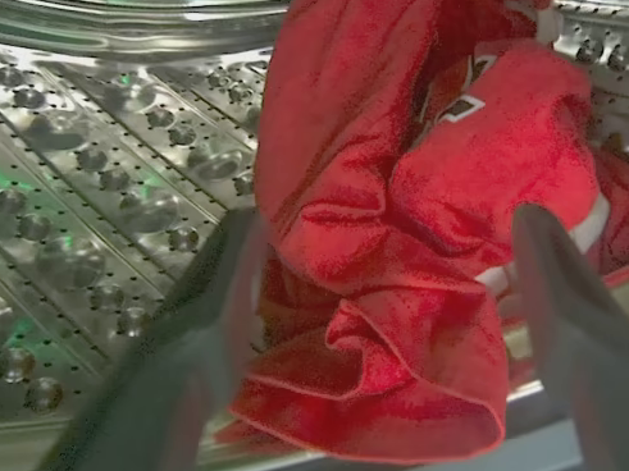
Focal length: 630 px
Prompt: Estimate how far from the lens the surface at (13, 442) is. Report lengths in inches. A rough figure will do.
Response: Roughly 7 in.

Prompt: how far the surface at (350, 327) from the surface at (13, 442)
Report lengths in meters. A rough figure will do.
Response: That's roughly 0.09 m.

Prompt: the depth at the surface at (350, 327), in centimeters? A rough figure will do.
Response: It's 18 cm away.

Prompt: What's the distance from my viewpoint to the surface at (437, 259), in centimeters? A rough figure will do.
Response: 19 cm or so.

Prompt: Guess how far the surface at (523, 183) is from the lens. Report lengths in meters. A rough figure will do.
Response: I'd say 0.19 m.

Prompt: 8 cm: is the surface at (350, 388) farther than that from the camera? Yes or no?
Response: yes

